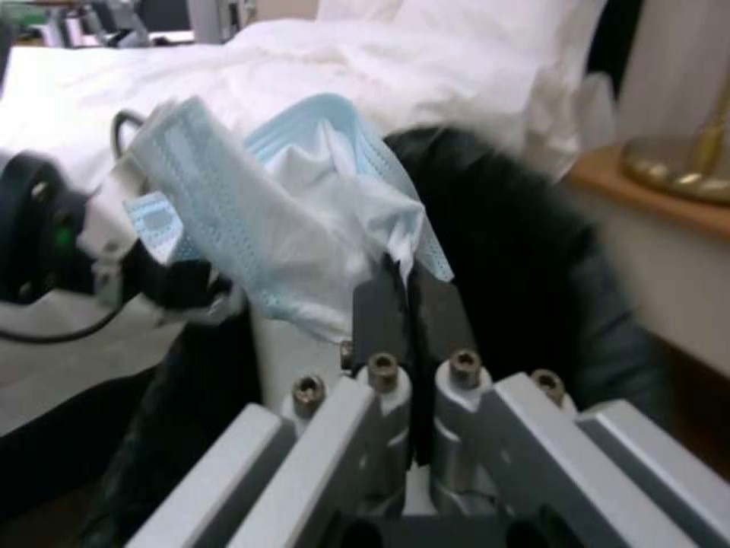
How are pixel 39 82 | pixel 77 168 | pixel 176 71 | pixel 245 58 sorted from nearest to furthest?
pixel 77 168
pixel 39 82
pixel 176 71
pixel 245 58

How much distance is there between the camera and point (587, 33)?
83.1cm

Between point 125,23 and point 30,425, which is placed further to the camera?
point 125,23

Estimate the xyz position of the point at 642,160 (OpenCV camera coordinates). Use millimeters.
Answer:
(483, -149, 644)

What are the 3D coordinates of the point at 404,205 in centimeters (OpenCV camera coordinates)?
(1.4, -1.9, 13.8)

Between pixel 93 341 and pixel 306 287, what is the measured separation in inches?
16.32

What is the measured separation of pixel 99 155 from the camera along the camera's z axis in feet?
1.362

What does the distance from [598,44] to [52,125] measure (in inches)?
42.66

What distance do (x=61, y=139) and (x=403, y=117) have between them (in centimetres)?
44.8

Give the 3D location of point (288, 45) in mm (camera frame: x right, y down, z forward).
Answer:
(-221, -490, 1053)

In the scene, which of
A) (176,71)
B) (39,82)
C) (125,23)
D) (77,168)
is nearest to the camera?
(77,168)

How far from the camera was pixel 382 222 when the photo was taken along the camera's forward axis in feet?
0.454

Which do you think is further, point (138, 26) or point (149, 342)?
point (138, 26)

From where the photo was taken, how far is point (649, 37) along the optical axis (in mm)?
881

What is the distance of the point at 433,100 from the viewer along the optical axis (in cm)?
60.0

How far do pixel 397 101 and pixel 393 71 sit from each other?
0.099m

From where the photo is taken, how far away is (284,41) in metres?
1.130

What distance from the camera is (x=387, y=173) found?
146 millimetres

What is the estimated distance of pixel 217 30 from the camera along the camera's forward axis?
11.922ft

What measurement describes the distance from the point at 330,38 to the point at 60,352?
799 millimetres

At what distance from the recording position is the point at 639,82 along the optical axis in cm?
91.3

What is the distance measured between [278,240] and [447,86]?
54.4 centimetres

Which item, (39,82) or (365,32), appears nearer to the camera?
(39,82)
